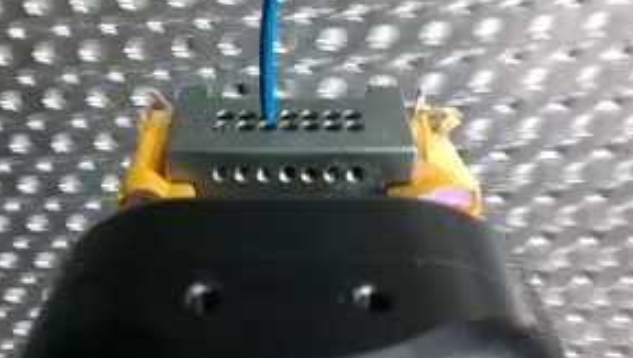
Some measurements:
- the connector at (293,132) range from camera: 5.1 in
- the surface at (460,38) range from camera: 10.4 in
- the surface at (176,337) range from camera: 2.7 in
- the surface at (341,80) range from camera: 10.7 in
